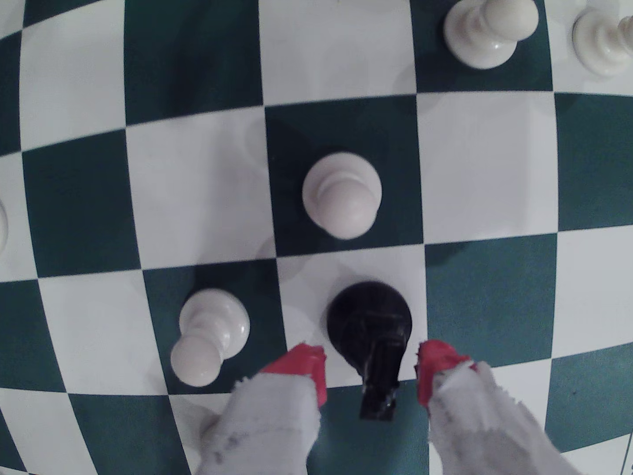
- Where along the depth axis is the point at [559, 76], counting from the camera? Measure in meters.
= 0.126
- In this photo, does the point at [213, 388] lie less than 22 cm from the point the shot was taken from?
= yes
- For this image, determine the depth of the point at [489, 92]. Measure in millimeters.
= 127
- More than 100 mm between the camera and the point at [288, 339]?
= yes
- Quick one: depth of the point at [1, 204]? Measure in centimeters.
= 13.6
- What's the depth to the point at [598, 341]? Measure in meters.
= 0.142
